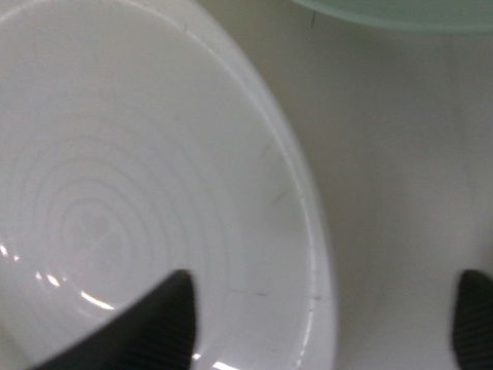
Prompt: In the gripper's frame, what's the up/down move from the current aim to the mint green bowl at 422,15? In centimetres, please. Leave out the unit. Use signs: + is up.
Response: 7.1

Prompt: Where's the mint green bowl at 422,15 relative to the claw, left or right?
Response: right

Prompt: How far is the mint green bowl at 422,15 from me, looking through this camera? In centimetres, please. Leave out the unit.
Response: 10.6

